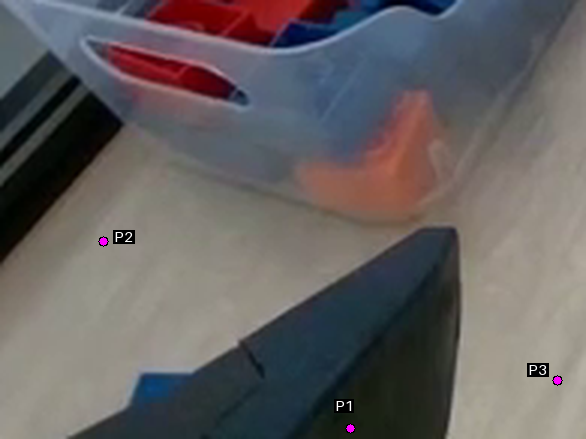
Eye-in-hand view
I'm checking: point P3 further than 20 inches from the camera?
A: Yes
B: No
B
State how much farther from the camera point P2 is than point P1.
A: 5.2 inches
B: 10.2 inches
B
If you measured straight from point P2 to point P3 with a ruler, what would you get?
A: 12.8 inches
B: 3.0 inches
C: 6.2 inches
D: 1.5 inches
C
